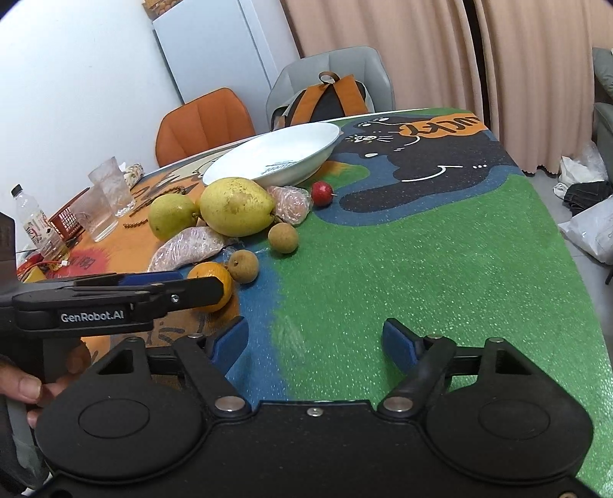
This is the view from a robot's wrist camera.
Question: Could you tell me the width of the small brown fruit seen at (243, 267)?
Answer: approximately 26 mm

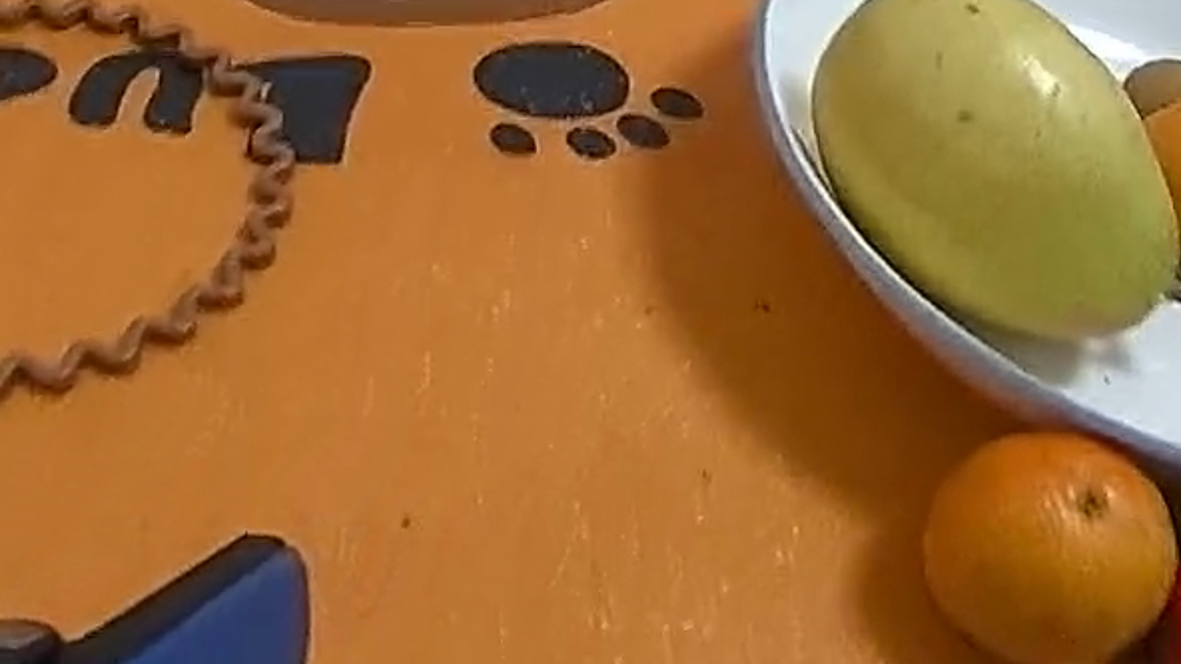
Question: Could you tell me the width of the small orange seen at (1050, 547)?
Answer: approximately 43 mm

